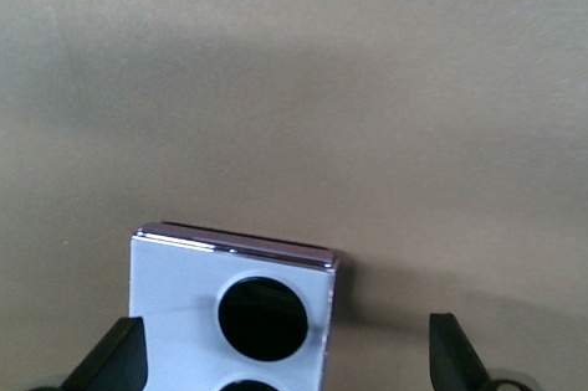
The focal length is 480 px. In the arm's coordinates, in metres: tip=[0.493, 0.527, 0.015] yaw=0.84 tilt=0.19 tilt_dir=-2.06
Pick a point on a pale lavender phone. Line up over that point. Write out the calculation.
Pale lavender phone: pixel (231, 348)
Where the gripper would land: (288, 324)
Error right in the picture: about -0.020 m
Error up in the picture: about -0.009 m
Picture right, in the arm's axes = (cos(yaw), sin(yaw)) = (cos(0.84), sin(0.84)) = (0.667, 0.745)
Picture up, in the arm's axes = (-sin(yaw), cos(yaw)) = (-0.745, 0.667)
Move = error right * picture right + error up * picture up = -0.020 * (0.667, 0.745) + (-0.009) * (-0.745, 0.667) = (-0.007, -0.021) m
New position = tip + move = (0.493, 0.527) + (-0.007, -0.021) = (0.486, 0.506) m
Distance to move = sqrt((-0.007)^2 + (-0.021)^2) = 0.022 m
Lined up to begin with (within 0.02 m)? 0.022 >= 0.02, so no
